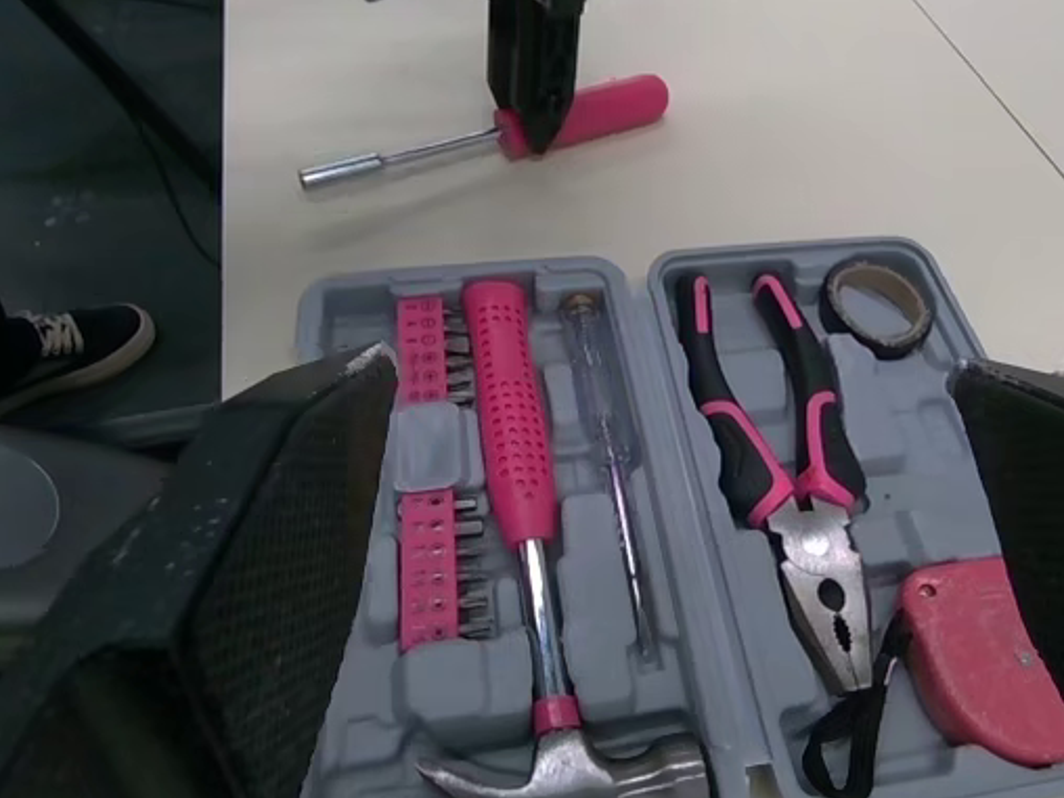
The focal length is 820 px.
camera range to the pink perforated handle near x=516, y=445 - 10in
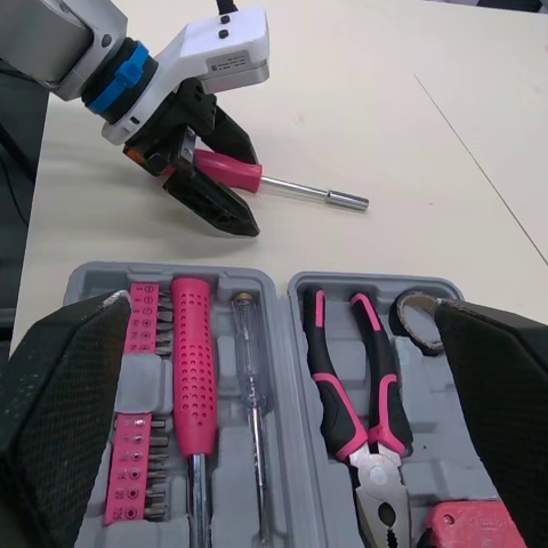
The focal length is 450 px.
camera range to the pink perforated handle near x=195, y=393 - 9in
